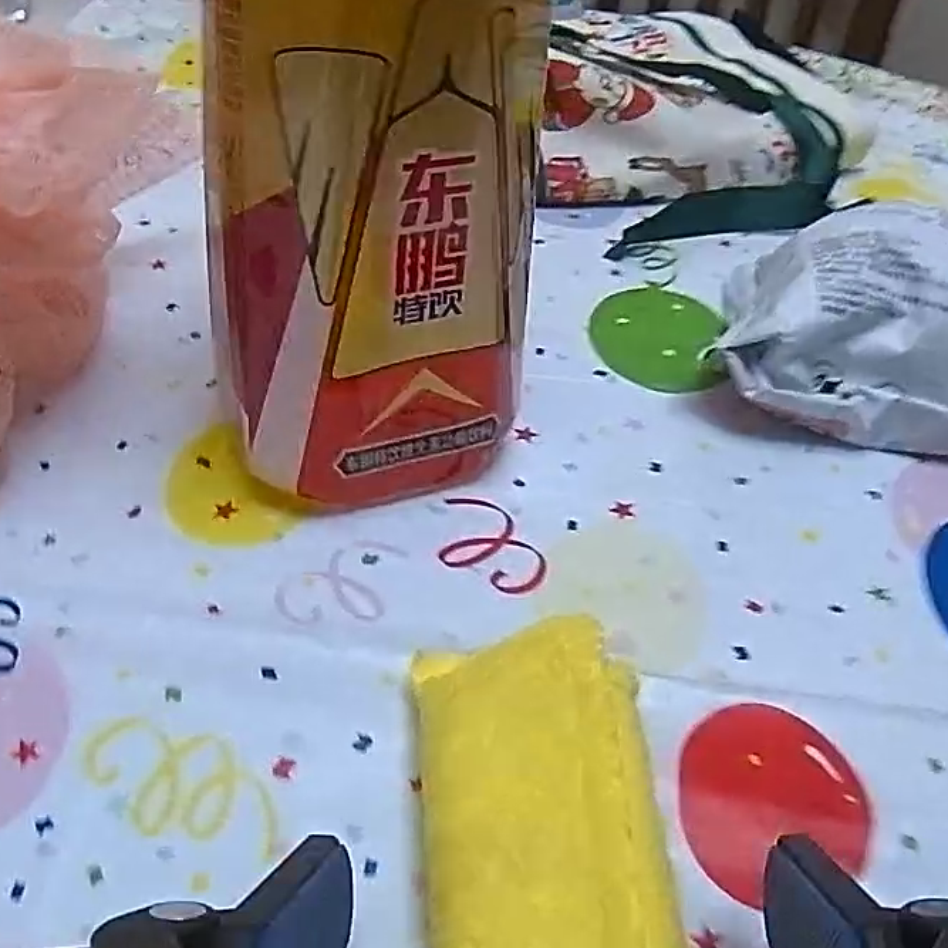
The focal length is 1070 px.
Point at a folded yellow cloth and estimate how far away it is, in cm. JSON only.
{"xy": [555, 877], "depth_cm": 15.2}
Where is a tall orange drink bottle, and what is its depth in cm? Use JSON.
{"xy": [377, 127], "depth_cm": 16.2}
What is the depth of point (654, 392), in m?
0.267
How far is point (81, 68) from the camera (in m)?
0.193
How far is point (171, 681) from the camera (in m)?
0.190
